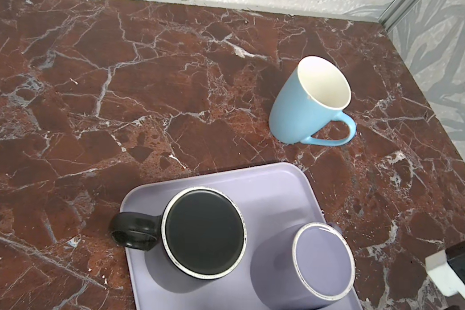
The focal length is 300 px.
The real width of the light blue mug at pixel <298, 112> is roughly 9.7 cm.
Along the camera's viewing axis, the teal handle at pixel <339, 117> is 40.1 cm out.
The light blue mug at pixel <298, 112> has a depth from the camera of 40.8 cm.
